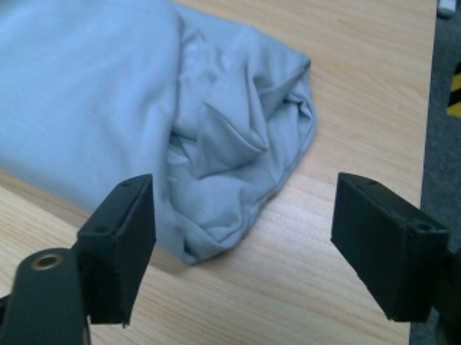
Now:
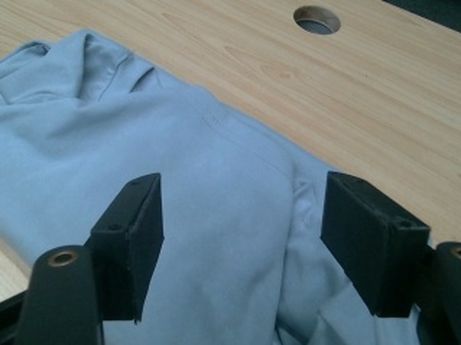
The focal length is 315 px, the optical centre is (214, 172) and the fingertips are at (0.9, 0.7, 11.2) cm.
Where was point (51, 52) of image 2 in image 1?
out of view
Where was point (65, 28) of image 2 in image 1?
out of view
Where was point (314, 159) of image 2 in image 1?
[204, 15]
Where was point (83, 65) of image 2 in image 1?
out of view
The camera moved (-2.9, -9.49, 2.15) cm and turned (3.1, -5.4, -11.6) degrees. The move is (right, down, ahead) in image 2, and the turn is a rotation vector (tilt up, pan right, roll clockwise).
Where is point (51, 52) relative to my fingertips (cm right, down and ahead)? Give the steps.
In image 1: out of view, so can't triangulate
Depth ≈ 22.4 cm
Right of the camera = (x − centre x) × depth / focal length = (51 − 214) × 22.4 / 315 = -11.6 cm
Down from the camera = (y − centre y) × depth / focal length = (52 − 172) × 22.4 / 315 = -8.5 cm
Offset = (right, down, depth) − fingertips = (-11.6, -8.5, 22.4) − (0.9, 0.7, 11.2) = (-12.5, -9.2, 11.2) cm
Would closing now pinch that exact spot? no
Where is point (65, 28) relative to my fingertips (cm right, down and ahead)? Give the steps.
In image 1: out of view, so can't triangulate
Depth ≈ 28.7 cm
Right of the camera ≈ -13.7 cm
Down from the camera ≈ -13.3 cm
Offset = (right, down, depth) − fingertips = (-13.7, -13.3, 28.7) − (0.9, 0.7, 11.2) = (-14.6, -14.0, 17.5) cm
Would closing now pinch that exact spot? no
